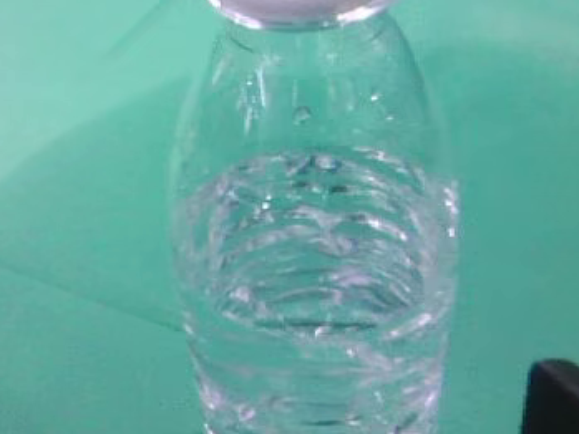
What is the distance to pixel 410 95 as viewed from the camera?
0.382 metres

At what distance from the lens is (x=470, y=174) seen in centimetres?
33.6

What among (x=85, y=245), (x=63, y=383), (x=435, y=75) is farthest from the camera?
(x=435, y=75)

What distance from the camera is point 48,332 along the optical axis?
29.3 cm

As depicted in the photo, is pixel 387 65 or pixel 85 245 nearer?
pixel 85 245

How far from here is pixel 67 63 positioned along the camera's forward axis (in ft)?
1.373

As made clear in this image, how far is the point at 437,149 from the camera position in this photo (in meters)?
0.350

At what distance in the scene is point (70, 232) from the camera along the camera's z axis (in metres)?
0.330

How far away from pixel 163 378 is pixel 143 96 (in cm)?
16.9

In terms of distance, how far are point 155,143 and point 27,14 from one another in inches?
5.90

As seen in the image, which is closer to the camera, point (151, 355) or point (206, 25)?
point (151, 355)

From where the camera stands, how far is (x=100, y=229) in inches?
12.98

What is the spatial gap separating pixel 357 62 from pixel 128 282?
17.0cm

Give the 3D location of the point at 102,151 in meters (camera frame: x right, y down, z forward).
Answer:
(-0.086, -0.030, 0.367)

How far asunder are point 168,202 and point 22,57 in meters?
0.152

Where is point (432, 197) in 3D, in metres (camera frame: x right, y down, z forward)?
(0.056, -0.008, 0.328)

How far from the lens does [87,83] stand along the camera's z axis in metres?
0.406

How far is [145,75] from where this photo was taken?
0.409 m

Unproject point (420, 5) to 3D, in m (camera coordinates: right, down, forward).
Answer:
(0.070, -0.114, 0.440)

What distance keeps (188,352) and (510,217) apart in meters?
0.131

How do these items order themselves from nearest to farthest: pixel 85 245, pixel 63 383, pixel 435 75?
pixel 63 383 → pixel 85 245 → pixel 435 75

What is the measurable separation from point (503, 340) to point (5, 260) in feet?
0.618

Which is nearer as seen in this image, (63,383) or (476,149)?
(63,383)
